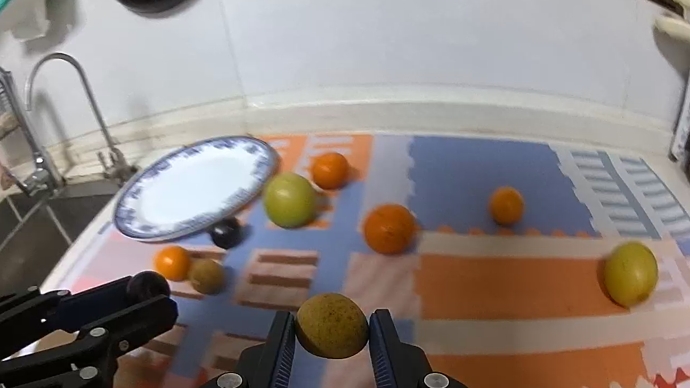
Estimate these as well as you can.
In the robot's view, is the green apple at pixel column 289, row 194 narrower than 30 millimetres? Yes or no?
no
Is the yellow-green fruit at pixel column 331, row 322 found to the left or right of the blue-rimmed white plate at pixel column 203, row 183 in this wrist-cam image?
right
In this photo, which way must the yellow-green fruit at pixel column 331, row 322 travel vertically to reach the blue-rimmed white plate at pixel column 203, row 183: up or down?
up
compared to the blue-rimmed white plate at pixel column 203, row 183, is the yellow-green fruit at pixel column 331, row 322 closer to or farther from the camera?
closer
